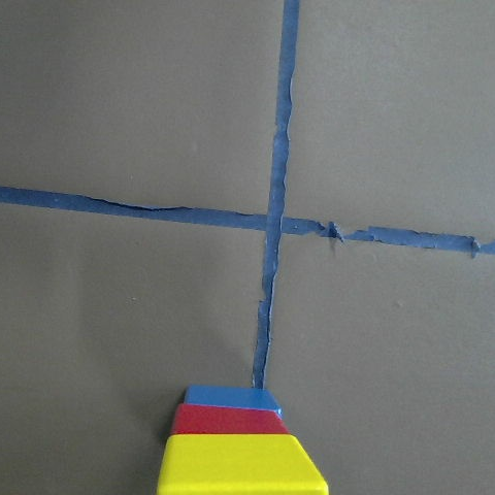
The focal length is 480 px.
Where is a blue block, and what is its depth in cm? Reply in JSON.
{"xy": [200, 394], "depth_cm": 26.5}
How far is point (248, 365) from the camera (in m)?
0.287
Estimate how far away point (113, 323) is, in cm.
28.7
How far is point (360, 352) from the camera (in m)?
0.289
